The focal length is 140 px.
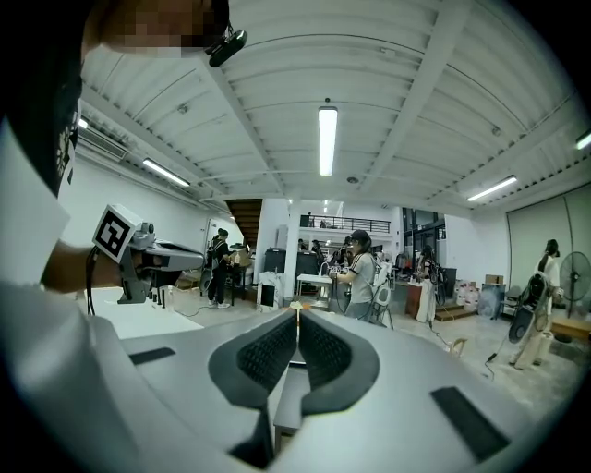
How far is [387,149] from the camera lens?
153.3 centimetres

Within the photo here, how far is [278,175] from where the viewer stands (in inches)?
111.82

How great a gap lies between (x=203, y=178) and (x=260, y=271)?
8.578 feet

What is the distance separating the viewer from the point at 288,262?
10.288ft

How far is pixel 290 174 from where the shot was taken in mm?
2798

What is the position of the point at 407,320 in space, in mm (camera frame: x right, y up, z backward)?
(2409, -1730, -2331)

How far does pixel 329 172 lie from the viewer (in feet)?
6.674

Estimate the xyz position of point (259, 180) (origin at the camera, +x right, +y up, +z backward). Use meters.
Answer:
(-0.902, 1.453, -3.142)

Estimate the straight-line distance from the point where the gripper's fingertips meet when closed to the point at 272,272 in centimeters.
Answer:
298.2

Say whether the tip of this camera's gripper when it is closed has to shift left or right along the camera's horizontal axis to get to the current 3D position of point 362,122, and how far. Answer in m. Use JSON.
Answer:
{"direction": "right", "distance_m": 0.813}

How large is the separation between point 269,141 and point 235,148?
2.092ft

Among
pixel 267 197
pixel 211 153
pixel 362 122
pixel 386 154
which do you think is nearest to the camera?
pixel 362 122

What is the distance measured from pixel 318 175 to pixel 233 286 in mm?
3028

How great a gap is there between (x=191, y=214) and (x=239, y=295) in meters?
3.304

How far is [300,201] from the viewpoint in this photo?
3.275m

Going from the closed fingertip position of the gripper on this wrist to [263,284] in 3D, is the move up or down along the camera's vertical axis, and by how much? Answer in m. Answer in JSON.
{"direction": "down", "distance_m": 0.813}

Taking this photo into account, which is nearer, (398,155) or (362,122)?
(362,122)

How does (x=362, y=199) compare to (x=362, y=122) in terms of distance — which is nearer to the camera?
(x=362, y=122)

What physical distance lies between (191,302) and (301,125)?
377.6cm

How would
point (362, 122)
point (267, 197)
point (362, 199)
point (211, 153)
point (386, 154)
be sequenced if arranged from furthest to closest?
point (267, 197) → point (362, 199) → point (211, 153) → point (386, 154) → point (362, 122)

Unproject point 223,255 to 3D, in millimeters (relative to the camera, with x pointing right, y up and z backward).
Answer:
(-1459, -288, -2577)

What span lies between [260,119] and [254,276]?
326.5 cm

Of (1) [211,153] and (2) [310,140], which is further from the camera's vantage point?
(1) [211,153]

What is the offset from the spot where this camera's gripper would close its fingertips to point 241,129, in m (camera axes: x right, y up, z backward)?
(-0.705, 1.471, -1.325)

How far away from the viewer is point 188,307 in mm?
2188

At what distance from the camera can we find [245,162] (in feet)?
7.967

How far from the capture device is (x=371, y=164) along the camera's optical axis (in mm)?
2126
